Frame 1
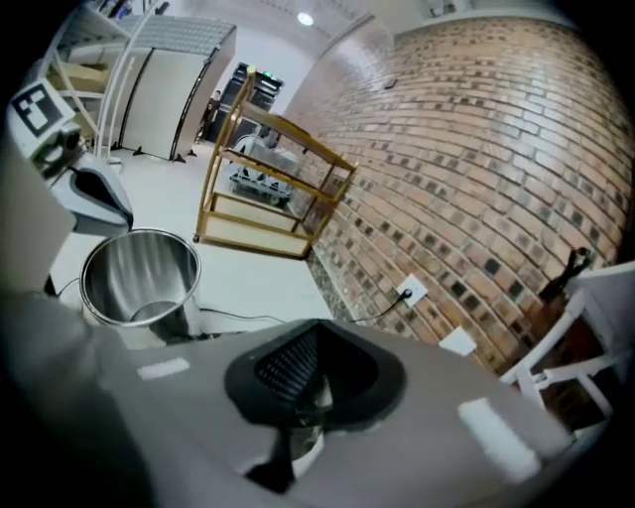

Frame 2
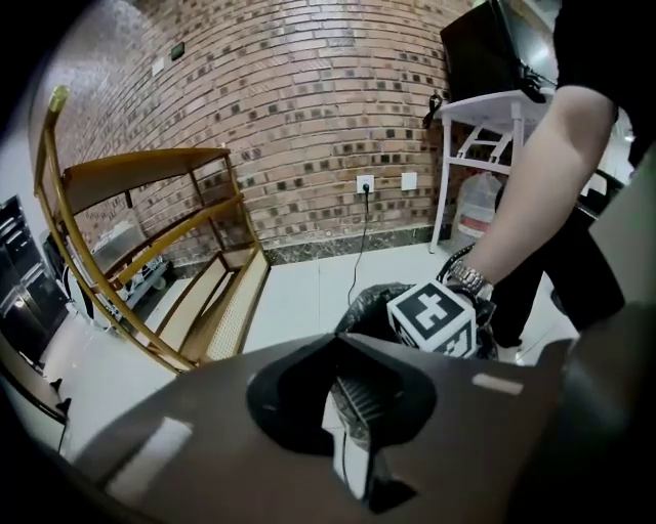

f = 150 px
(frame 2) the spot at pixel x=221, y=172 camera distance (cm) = 63
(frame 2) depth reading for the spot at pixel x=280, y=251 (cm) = 90
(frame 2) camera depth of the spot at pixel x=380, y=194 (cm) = 76
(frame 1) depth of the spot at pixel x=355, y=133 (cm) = 91
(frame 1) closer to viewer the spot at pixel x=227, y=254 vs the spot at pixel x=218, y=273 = spot at pixel x=218, y=273
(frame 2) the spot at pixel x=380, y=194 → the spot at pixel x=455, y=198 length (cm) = 50
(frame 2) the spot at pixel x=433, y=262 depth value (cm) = 76
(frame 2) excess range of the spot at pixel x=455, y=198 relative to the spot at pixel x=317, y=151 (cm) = 13
